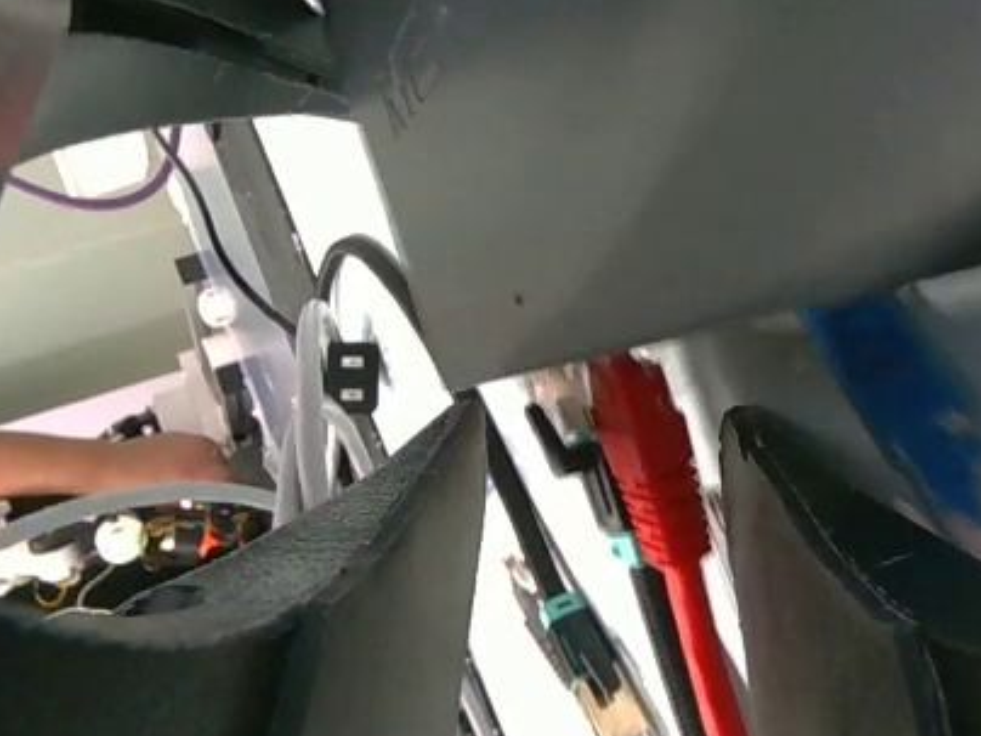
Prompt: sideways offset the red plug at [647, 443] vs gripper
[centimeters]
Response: right: 0.6 centimeters

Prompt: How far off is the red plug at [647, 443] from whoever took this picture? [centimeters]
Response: roughly 14.8 centimeters

